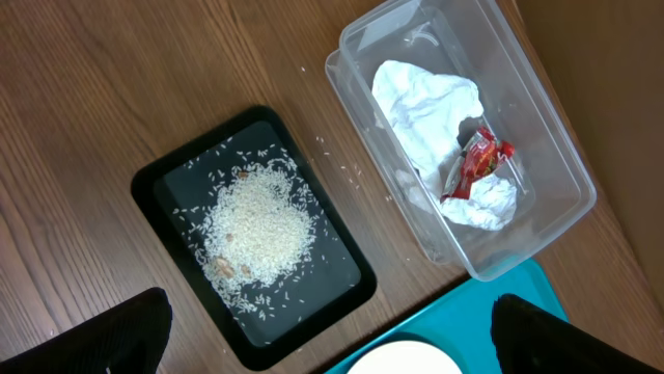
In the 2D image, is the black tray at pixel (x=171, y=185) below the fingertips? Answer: No.
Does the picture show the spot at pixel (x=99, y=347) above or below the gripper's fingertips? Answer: Below.
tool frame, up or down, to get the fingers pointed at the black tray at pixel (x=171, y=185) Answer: Down.
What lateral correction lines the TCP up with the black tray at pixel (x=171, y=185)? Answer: 19.8 centimetres to the left.
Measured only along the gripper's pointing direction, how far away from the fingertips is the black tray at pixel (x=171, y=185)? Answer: 29.7 centimetres.
